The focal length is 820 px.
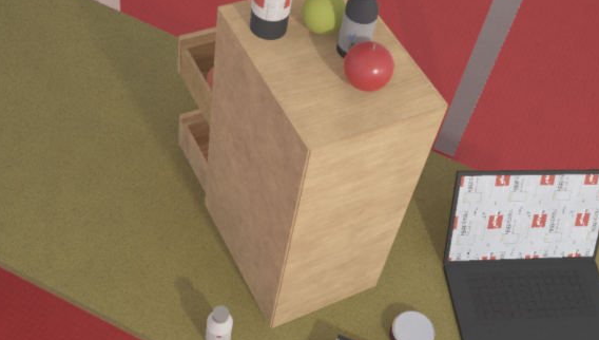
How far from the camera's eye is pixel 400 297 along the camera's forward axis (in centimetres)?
166.2

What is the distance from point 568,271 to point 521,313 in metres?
0.16

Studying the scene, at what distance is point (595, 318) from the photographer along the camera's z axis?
65.99 inches

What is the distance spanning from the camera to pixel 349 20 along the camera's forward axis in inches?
48.14

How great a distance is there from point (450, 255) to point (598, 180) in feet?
1.13

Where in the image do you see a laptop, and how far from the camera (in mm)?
(530,267), 1734 mm

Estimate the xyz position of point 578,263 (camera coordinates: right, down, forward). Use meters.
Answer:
(0.606, 0.203, 1.757)

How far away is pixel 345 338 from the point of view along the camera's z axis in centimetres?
152.2

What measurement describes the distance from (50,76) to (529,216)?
112.6 cm

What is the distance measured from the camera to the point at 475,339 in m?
1.61

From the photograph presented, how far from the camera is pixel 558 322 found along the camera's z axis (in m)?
1.66

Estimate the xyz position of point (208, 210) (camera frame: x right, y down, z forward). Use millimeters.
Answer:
(-193, 86, 1732)

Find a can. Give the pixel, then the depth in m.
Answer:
(411,333), 1.575 m

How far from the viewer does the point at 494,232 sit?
5.567ft

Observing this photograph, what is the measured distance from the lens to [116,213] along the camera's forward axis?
66.85 inches

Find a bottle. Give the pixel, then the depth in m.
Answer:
[218, 328], 1.477 m

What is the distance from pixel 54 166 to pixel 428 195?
0.82 meters
